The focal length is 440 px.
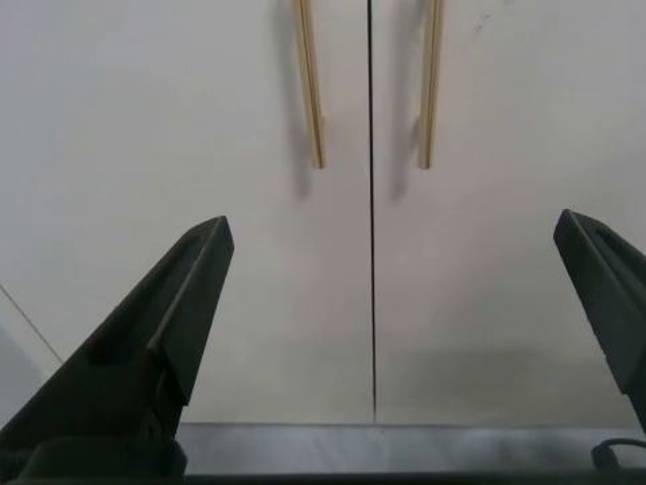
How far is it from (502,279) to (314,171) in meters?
0.23

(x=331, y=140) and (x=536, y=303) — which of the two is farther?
(x=536, y=303)

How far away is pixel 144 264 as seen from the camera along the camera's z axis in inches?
17.37

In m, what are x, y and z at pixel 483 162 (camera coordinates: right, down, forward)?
(0.130, -0.065, 0.340)

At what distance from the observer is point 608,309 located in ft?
0.32

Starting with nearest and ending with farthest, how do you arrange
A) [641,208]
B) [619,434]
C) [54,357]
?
[641,208], [54,357], [619,434]

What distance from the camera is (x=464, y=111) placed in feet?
1.02

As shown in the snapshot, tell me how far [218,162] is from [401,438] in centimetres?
60.9

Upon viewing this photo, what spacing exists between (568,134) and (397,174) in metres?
0.14

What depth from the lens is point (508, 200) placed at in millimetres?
364

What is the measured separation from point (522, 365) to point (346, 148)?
390 millimetres

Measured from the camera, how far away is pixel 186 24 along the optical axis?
0.29 m

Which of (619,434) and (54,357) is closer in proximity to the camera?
(54,357)

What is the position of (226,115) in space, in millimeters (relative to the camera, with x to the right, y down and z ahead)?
(-70, -94, 328)

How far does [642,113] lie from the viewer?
30.2cm

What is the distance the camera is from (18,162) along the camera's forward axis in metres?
0.37

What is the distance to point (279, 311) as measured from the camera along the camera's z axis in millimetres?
483

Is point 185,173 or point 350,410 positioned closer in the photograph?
point 185,173

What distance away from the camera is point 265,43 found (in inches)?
11.46

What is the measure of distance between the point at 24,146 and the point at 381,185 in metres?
0.28

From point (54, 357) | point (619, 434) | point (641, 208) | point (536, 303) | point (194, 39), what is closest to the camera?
point (194, 39)

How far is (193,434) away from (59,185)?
56.2 centimetres

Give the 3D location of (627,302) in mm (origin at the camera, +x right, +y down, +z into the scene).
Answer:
(67, 13, 88)
